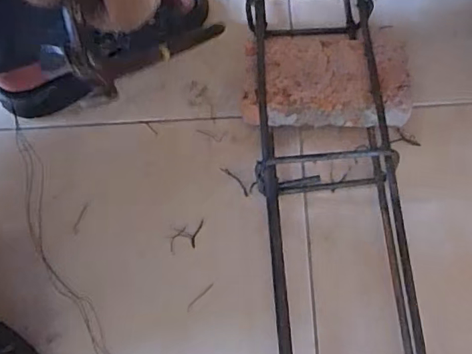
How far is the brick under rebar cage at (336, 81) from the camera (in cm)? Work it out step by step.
Endpoints: (244, 81), (410, 81)
Physical span: about 18.6 cm
Span in the image = 410 - 244 = 166 px
Focal length: about 480 px
Distance from the camera = focal length * physical span / span in the image = 480 * 18.6 / 166 = 53.8 cm
